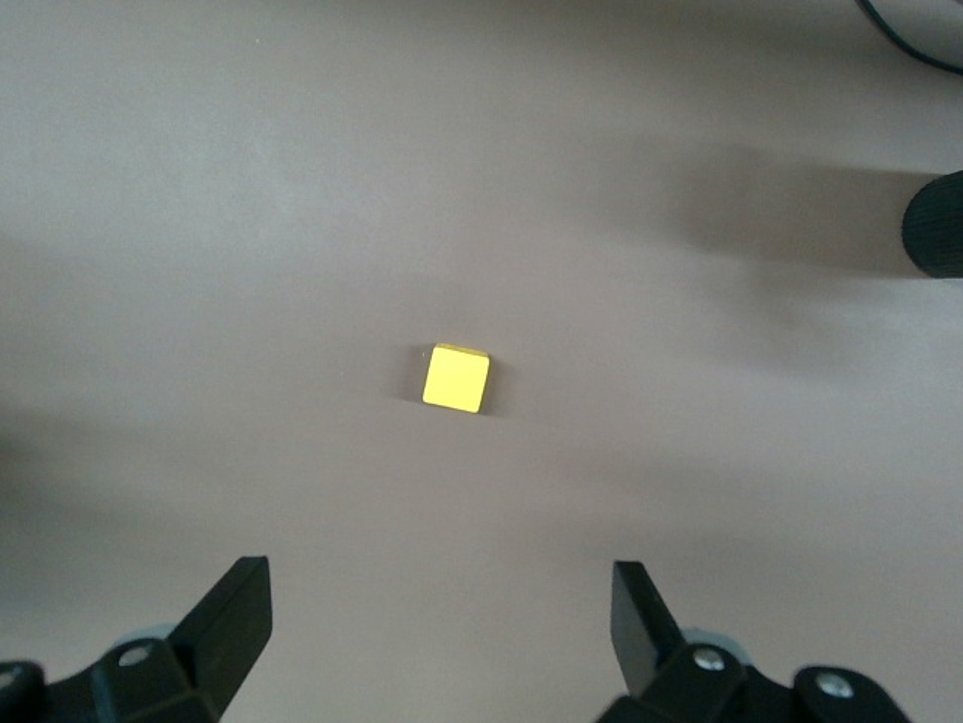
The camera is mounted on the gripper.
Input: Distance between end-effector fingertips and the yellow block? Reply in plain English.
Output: It's 352 mm.
